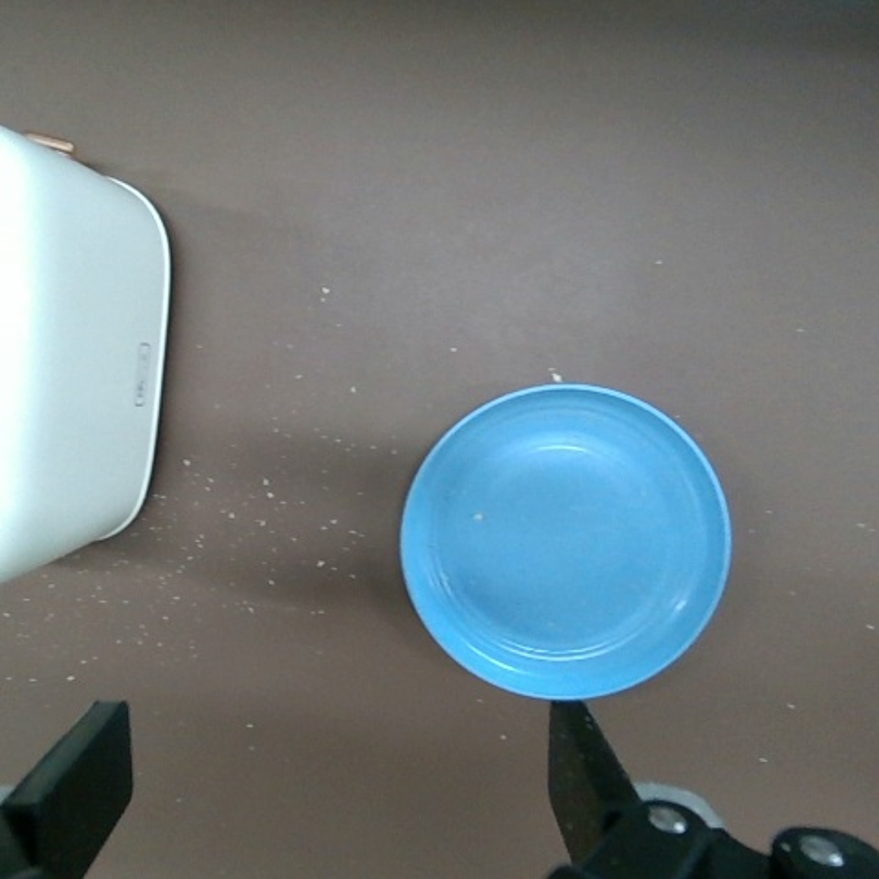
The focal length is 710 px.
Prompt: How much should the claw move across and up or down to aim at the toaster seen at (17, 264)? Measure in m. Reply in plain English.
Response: The end effector points straight at the toaster after shifting 0.148 m left and 0.128 m up.

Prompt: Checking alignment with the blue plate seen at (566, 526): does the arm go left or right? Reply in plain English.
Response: With respect to the fingers, the blue plate is located on the right.

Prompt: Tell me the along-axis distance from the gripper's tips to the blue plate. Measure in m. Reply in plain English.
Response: The axial distance from the jaws to the blue plate is 0.288 m.

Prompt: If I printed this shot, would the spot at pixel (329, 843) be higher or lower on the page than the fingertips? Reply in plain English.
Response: In the shot, the spot at pixel (329, 843) appears lower than the fingertips.

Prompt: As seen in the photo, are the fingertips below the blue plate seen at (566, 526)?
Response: Yes.

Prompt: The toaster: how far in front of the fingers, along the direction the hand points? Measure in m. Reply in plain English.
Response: The remaining forward travel before the fingers are even with the toaster is 0.149 m.

